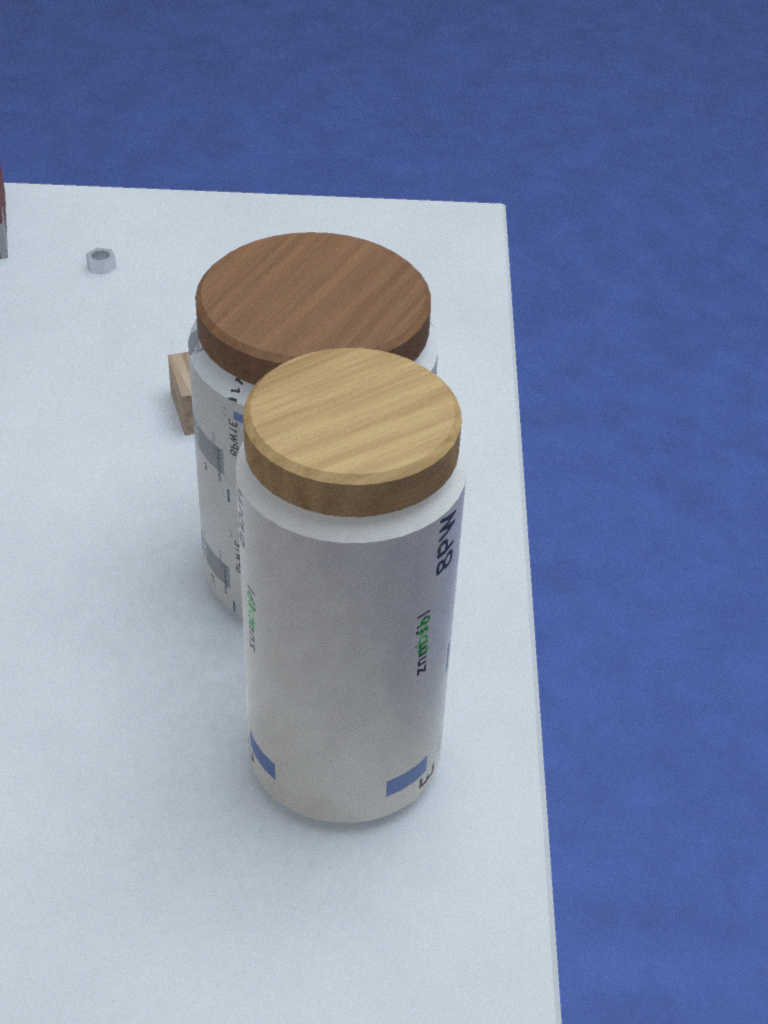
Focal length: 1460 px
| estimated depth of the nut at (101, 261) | 702 mm. |
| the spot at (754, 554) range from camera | 1722 mm. |
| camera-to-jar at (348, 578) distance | 391 mm. |
